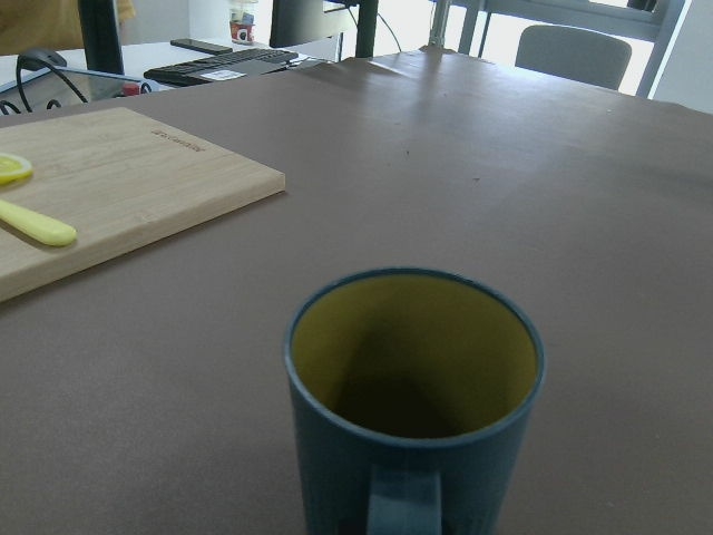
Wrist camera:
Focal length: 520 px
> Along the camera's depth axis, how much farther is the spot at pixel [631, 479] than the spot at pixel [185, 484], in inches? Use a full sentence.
Taking the spot at pixel [185, 484] as the reference, the spot at pixel [631, 479] is farther away by 1.3 inches.
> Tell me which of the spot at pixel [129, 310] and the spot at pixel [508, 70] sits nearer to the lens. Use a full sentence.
Looking at the spot at pixel [129, 310] and the spot at pixel [508, 70], what sits nearer the lens is the spot at pixel [129, 310].
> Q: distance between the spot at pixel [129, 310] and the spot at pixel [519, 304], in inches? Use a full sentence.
Measured in 3D, the distance from the spot at pixel [129, 310] to the spot at pixel [519, 304] is 10.2 inches.
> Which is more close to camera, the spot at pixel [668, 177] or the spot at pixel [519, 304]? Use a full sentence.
Of the spot at pixel [519, 304] and the spot at pixel [668, 177], the one nearer the lens is the spot at pixel [519, 304].
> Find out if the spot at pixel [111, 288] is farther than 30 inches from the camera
no
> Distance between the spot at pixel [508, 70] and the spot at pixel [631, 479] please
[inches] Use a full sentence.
The 3D distance between the spot at pixel [508, 70] and the spot at pixel [631, 479] comes to 44.2 inches.
